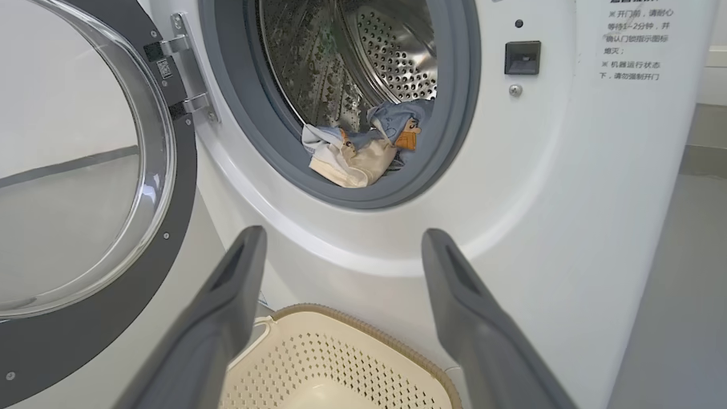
(1) Check whether the distance from the camera to the point at (692, 343) is below 80 centimeters. Return a boolean.
Solution: True
(2) Which sits further from the lens, the point at (622, 219) or the basket at (339, 382)?
Solution: The basket at (339, 382)
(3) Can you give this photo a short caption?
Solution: Gripper facing an open washing machine
(4) Any idea how far the basket at (339, 382) is from the point at (692, 343)?
Solution: About 47.9 centimeters
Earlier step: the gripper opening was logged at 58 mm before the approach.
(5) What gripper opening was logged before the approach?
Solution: 58 mm
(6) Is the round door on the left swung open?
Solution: Yes, it's open
(7) depth check: the point at (668, 386) vs the point at (631, 99), which is farther
Solution: The point at (668, 386)
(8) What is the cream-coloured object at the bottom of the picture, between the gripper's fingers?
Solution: A plastic basket
